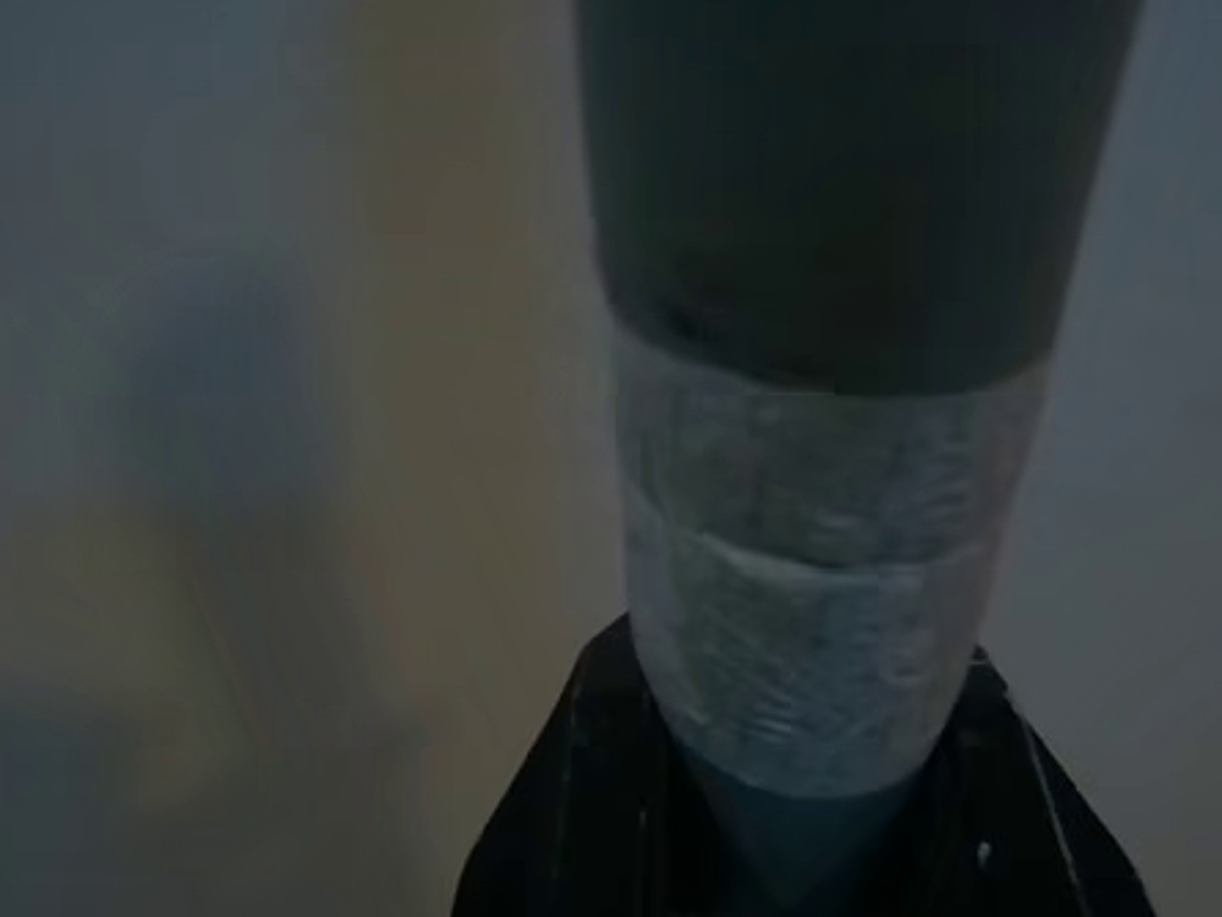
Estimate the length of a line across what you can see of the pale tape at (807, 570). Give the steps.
Real size ~ 2.3 cm
Edge pixels: (626, 556), (990, 586)
Size in pixels = sqrt((990 - 626)**2 + (586 - 556)**2) = 365 px
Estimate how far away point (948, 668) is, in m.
0.071
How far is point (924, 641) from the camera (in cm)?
6.6
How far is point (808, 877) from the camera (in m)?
0.078
